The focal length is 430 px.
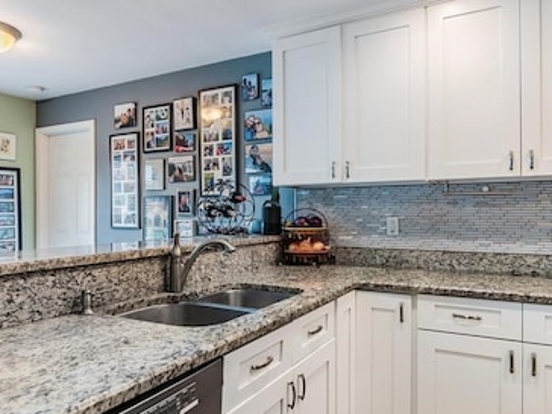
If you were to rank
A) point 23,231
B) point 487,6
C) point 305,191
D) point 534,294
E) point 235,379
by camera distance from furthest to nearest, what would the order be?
point 23,231, point 305,191, point 487,6, point 534,294, point 235,379

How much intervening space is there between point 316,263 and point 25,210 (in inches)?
126

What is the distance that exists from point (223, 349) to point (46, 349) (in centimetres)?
42

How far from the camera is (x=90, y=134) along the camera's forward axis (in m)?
4.08

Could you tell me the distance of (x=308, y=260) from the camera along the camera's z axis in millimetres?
2591

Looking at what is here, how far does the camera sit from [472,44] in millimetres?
2177

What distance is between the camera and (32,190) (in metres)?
4.32

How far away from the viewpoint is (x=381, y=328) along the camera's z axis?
2.07 m

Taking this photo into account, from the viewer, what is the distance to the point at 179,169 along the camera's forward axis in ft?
11.7

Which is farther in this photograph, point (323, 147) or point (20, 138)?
point (20, 138)

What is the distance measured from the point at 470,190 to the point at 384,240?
56cm

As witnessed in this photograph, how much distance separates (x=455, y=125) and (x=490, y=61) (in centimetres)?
33

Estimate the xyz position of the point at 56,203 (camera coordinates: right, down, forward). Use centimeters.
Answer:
(-223, -2, 436)

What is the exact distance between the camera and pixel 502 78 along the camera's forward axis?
2.11 m

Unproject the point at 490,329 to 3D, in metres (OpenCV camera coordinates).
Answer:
(0.92, 0.53, 1.85)

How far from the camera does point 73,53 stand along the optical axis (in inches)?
124

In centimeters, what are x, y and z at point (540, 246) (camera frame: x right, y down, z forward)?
(137, 21, 226)

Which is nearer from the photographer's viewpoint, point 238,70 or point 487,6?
point 487,6

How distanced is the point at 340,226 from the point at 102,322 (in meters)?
1.81

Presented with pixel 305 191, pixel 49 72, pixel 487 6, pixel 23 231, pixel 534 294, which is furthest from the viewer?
pixel 23 231

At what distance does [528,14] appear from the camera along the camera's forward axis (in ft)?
6.78

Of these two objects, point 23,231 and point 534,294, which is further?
point 23,231

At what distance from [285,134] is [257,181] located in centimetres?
61
